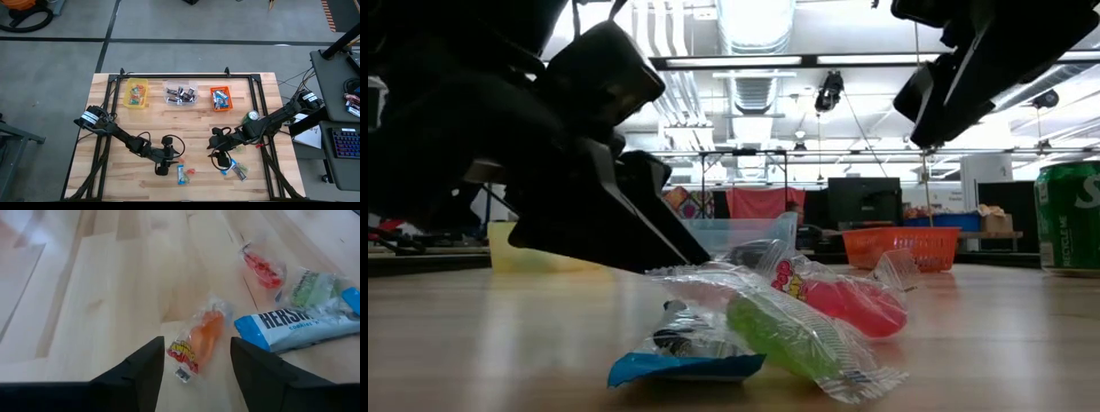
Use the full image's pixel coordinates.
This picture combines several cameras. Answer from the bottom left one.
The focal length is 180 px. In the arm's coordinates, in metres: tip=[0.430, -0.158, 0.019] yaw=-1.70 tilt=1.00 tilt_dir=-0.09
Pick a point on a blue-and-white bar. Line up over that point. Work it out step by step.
Blue-and-white bar: at (297, 322)
Where the gripper would land: (198, 351)
Gap right in the picture ≈ 0.069 m
Gap up in the picture ≈ 0.018 m
Picture right, in the arm's axes = (cos(yaw), sin(yaw)) = (cos(-1.70), sin(-1.70)) = (-0.129, -0.992)
Picture up, in the arm's axes = (-sin(yaw), cos(yaw)) = (0.992, -0.129)
Move = gap right × picture right + gap up × picture up = 0.069 × (-0.129, -0.992) + 0.018 × (0.992, -0.129) = (0.009, -0.071) m
Target = tip + move = (0.430, -0.158) + (0.009, -0.071) = (0.439, -0.229) m
Length of the move = √(0.009² + (-0.071)²) = 0.072 m
Lined up already (within 0.02 m)? 0.072 ≥ 0.02, so no
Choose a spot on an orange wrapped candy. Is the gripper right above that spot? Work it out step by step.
Orange wrapped candy: at (196, 340)
Where the gripper would land: (198, 351)
Gap right in the picture ≈ 0.000 m
Gap up in the picture ≈ 0.007 m
Picture right, in the arm's axes = (cos(yaw), sin(yaw)) = (cos(-1.70), sin(-1.70)) = (-0.129, -0.992)
Picture up, in the arm's axes = (-sin(yaw), cos(yaw)) = (0.992, -0.129)
Move = gap right × picture right + gap up × picture up = 0.000 × (-0.129, -0.992) + 0.007 × (0.992, -0.129) = (0.007, -0.001) m
Target = tip + move = (0.430, -0.158) + (0.007, -0.001) = (0.437, -0.159) m
Length of the move = √(0.007² + (-0.001)²) = 0.007 m
Lined up (within 0.02 m)? 0.007 < 0.02, so yes
